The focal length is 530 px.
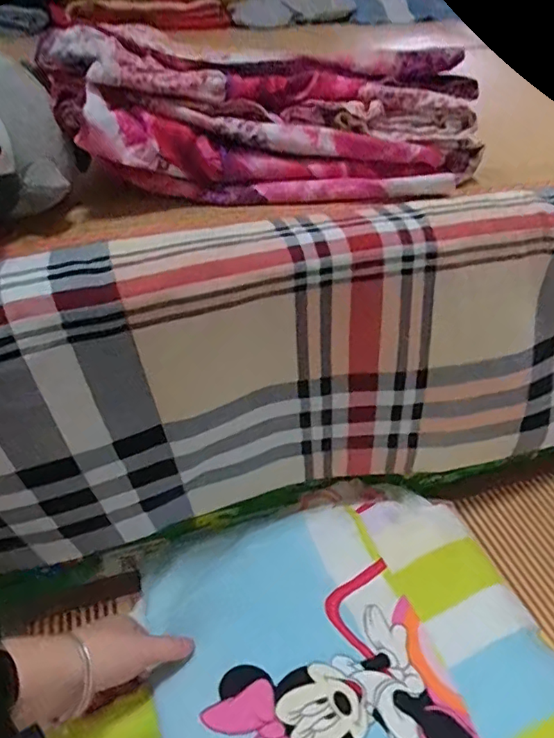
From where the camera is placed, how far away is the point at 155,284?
1.228ft

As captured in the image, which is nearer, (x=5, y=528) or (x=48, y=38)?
(x=48, y=38)

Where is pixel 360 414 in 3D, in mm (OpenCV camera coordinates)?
(84, 46, 531)

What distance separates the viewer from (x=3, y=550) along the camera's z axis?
1.613 ft

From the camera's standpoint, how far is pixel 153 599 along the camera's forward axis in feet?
1.78

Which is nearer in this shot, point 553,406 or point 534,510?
point 553,406

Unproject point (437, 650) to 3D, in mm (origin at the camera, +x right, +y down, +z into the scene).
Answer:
(143, 252, 472)

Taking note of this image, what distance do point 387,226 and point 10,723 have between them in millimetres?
442

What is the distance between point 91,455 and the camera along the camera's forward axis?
1.441ft

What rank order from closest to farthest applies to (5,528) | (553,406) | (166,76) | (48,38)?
(48,38)
(166,76)
(5,528)
(553,406)

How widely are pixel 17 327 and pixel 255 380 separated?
19.5cm

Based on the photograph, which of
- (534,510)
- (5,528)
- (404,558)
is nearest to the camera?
(5,528)

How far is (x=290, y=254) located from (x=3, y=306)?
203mm

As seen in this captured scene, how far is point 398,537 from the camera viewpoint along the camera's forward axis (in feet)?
1.83

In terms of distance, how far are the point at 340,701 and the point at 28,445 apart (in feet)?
1.05

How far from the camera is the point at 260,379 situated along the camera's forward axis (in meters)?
0.47

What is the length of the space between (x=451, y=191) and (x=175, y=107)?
0.830ft

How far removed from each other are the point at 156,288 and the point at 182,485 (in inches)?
8.70

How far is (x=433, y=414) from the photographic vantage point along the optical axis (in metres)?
0.54

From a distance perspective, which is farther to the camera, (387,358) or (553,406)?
(553,406)

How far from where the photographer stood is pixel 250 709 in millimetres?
420

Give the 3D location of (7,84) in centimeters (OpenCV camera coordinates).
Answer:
(-18.4, -19.4, 36.1)

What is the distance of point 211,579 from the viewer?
542mm
